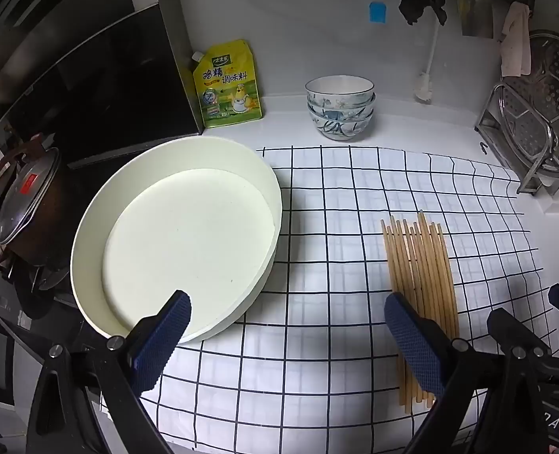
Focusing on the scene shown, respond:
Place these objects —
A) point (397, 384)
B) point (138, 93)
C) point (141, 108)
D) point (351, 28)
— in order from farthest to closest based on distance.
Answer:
point (141, 108), point (138, 93), point (351, 28), point (397, 384)

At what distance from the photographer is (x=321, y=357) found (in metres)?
0.23

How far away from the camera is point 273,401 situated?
20.4 centimetres

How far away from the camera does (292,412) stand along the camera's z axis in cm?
19.6

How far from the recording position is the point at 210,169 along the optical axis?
0.36m

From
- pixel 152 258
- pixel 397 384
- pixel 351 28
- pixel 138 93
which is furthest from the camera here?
pixel 138 93

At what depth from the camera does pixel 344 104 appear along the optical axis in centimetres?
32.7

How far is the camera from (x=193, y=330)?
0.23 meters

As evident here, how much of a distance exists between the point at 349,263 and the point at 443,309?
13.7 cm

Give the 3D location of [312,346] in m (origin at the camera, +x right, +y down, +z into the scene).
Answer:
(0.035, 0.128, 0.235)

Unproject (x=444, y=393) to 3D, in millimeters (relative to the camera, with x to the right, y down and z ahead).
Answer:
(46, 47, 44)

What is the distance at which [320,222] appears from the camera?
1.047 ft

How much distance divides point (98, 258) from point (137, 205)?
4.16 inches

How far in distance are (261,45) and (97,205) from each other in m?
0.40

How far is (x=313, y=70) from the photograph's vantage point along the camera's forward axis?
404 mm

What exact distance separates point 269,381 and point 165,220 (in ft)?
0.81

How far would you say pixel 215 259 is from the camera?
27.7 centimetres

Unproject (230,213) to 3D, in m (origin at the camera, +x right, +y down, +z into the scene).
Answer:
(-0.063, -0.017, 0.311)

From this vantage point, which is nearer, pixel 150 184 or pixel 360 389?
pixel 360 389

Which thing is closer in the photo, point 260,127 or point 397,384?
point 397,384

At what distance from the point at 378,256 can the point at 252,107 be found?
0.37 m

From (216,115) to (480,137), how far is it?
0.63 m

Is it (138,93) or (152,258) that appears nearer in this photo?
(152,258)
